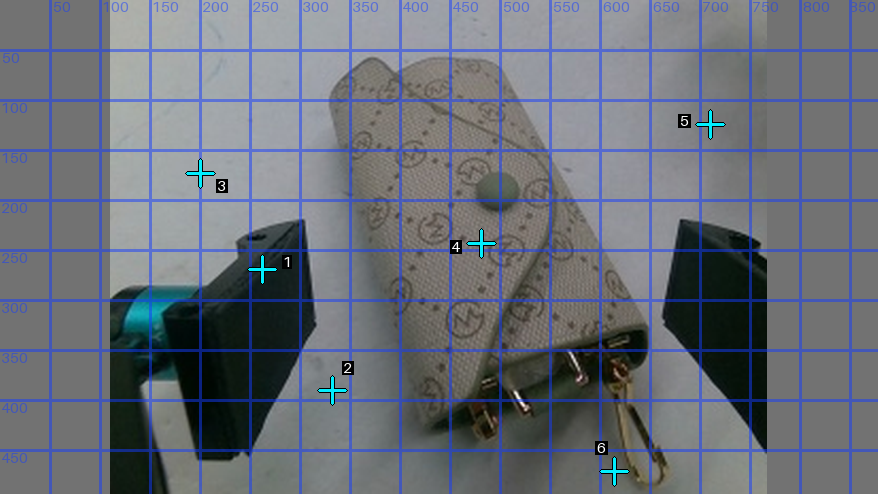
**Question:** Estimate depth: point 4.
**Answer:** 10.8 cm.

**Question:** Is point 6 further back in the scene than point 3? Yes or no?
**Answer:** No.

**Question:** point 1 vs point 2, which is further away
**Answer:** Point 2.

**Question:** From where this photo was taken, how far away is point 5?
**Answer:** 17.7 cm.

